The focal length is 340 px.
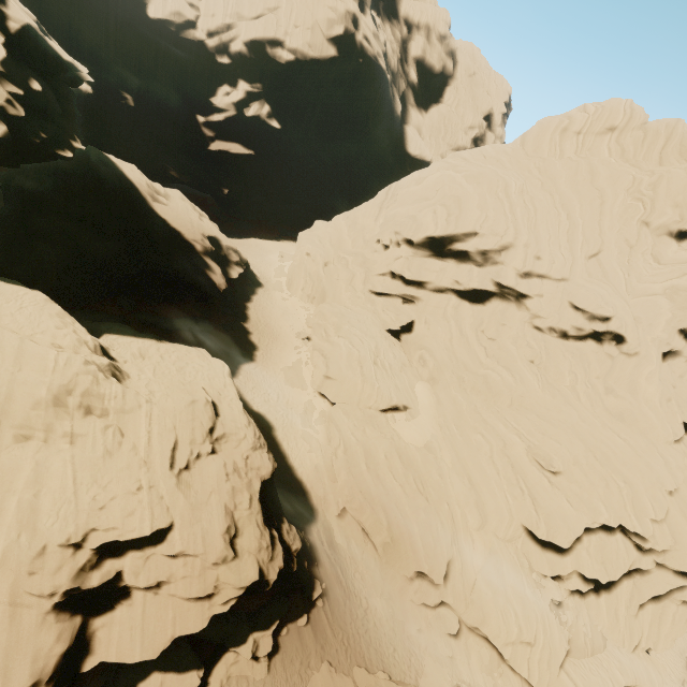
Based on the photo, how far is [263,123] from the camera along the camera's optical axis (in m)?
56.8

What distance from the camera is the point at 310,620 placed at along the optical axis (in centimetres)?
1959

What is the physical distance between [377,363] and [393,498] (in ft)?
38.1

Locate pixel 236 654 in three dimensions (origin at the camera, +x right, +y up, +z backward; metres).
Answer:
(-4.98, -14.49, -16.02)

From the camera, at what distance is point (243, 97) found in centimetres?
5397

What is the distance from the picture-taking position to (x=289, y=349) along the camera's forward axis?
35688mm

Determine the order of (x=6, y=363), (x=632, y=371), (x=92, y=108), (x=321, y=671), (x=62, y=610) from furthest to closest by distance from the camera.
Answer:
(x=92, y=108) > (x=632, y=371) > (x=321, y=671) > (x=6, y=363) > (x=62, y=610)

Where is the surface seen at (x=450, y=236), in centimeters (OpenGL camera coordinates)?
(1039, 1039, -3341)

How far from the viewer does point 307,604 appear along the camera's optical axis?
65.5 feet

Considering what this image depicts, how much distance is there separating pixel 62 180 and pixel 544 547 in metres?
47.4

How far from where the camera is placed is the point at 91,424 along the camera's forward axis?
14359 millimetres

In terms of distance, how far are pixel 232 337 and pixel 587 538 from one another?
34.1 metres

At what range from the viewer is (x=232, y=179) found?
59.7m

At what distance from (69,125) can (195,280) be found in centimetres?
1347

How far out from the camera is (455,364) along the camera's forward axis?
33.7 m

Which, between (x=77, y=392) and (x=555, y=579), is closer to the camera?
(x=77, y=392)

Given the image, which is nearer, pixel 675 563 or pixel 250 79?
pixel 675 563

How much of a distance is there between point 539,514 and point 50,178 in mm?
45537

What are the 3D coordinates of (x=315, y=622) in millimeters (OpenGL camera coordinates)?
(-1636, -16016, -19750)

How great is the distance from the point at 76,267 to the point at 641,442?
156 feet

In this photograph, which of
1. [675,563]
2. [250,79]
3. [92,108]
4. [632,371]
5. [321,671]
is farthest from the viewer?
[250,79]

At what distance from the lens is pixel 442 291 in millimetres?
36344

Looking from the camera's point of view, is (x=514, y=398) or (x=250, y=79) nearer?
(x=514, y=398)
